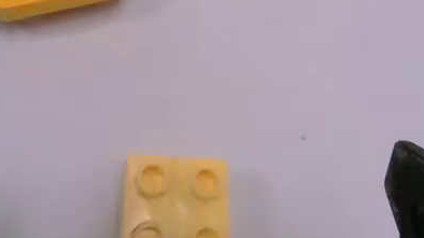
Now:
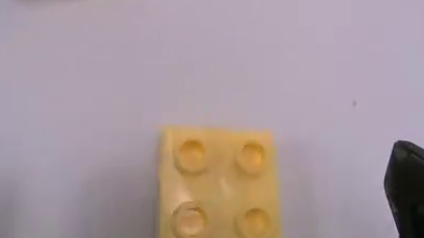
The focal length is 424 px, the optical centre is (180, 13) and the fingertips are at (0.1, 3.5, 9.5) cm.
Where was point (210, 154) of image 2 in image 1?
[168, 179]
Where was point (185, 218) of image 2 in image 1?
[143, 236]
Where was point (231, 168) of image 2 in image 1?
[187, 192]
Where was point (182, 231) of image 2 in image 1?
out of view
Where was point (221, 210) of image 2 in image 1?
[175, 230]
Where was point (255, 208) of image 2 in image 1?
[206, 228]
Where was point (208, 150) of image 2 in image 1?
[166, 175]
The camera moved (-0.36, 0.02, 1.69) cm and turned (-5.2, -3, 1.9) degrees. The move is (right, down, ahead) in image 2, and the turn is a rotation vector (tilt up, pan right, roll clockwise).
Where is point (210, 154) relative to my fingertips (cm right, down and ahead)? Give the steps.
In image 1: (168, 179)
Lens distortion: small
Corrected for the turn = (168, 179) rotated by (5.2, 3, -1.9) degrees = (195, 136)
Disparity in y = 136 - 154 = -18 px
Pixels from centre = 136 - 13 = 123 px
Depth = (focal length · move down - pixels from centre · move ahead) / disparity = (424 · 0.02 - 123 · 1.69) / (-18) = (8.48 - 207.87) / (-18) = -199.39 / (-18) = 11.1 cm
Right of the camera = (x - centre x) · depth / focal length = (210 - 180) · 11.1 / 424 = 0.8 cm
Down from the camera = (y - centre y) · depth / focal length = (154 - 13) · 11.1 / 424 = 3.7 cm
From the fingertips = (right, down, depth) - fingertips = (0.8, 3.7, 11.1) - (0.1, 3.5, 9.5) = (0.7, 0.2, 1.6) cm
Between the fingers? maybe
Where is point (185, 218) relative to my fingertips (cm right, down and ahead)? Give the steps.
In image 1: (143, 236)
Lens distortion: small
Corrected for the turn = (143, 236) rotated by (5.2, 3, -1.9) degrees = (173, 189)
Disparity in y = 189 - 218 = -29 px
Pixels from centre = 189 - 13 = 176 px
Depth = (focal length · move down - pixels from centre · move ahead) / disparity = (424 · 0.02 - 176 · 1.69) / (-29) = (8.48 - 297.44) / (-29) = -288.96 / (-29) = 10.0 cm
Right of the camera = (x - centre x) · depth / focal length = (185 - 180) · 10.0 / 424 = 0.1 cm
Down from the camera = (y - centre y) · depth / focal length = (218 - 13) · 10.0 / 424 = 4.8 cm
From the fingertips = (right, down, depth) - fingertips = (0.1, 4.8, 10.0) - (0.1, 3.5, 9.5) = (0.0, 1.3, 0.5) cm
Between the fingers? maybe
